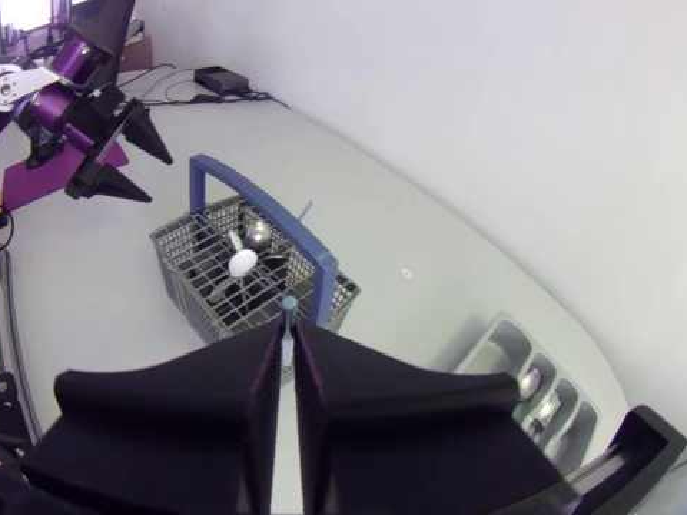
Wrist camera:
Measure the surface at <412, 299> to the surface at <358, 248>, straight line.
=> around 5.4 inches
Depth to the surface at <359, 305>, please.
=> around 19.7 inches
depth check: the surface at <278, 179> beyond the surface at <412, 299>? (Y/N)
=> Y
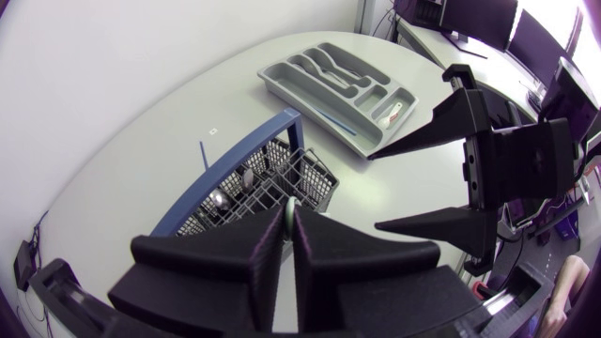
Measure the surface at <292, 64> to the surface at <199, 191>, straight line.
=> around 20.1 inches
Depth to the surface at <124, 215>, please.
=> around 14.1 inches
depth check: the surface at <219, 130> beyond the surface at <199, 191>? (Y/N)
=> Y
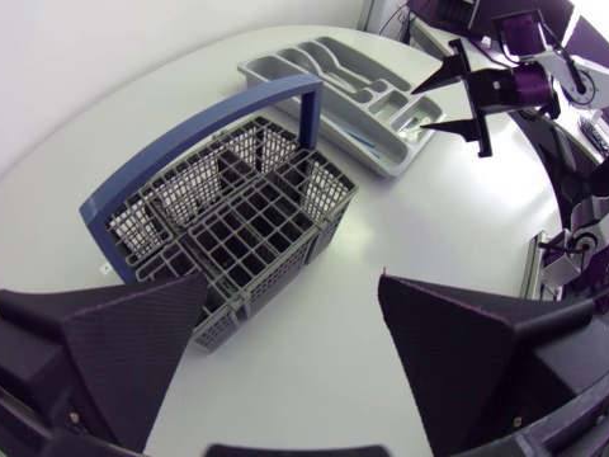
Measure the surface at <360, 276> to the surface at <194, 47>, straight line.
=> around 26.6 inches
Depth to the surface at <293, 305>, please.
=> around 13.1 inches
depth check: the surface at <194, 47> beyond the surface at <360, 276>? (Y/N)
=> Y
